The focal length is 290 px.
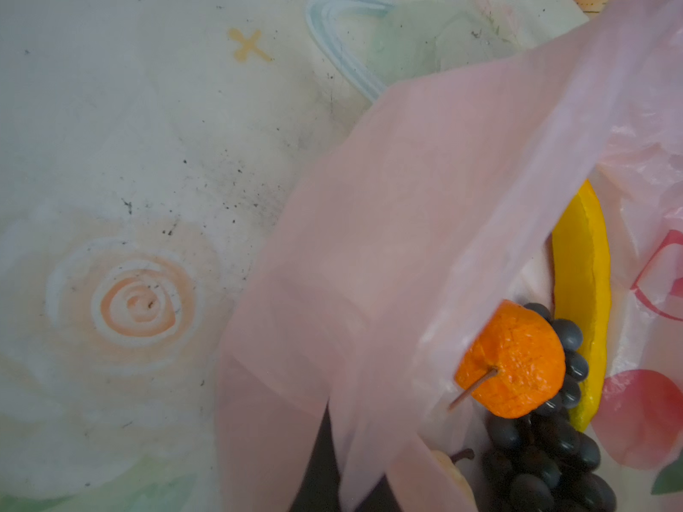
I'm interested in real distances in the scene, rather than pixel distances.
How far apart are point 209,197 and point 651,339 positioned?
0.28 meters

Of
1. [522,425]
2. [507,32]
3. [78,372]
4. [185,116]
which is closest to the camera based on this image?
[78,372]

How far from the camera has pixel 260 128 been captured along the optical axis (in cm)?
15.0

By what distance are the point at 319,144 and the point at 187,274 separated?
3.67 inches

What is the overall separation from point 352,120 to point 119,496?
0.631 feet

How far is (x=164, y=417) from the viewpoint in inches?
4.59

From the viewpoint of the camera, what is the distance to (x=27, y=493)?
0.327ft

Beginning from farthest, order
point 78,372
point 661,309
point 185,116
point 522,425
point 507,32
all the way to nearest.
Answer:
point 507,32 → point 661,309 → point 522,425 → point 185,116 → point 78,372

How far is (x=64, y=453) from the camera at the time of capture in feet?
0.34

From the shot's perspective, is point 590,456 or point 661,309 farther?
point 661,309

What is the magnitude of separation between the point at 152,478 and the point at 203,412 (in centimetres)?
2.5

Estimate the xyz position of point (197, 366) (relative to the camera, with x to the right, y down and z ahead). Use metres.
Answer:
(-0.061, 0.043, 0.123)

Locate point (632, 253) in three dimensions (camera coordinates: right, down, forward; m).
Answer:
(0.200, -0.002, 0.193)

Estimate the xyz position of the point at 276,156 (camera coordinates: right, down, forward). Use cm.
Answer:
(-3.4, -4.9, 15.1)

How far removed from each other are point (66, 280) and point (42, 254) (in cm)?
1.2

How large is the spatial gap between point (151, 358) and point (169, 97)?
0.11 m

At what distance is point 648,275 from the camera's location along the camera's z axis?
0.19 m

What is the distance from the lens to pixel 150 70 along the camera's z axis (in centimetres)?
13.4

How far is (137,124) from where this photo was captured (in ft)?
0.42

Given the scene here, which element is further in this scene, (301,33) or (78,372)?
(301,33)

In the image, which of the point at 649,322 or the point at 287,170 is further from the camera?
the point at 649,322

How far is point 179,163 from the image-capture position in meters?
0.13

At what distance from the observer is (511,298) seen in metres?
0.20
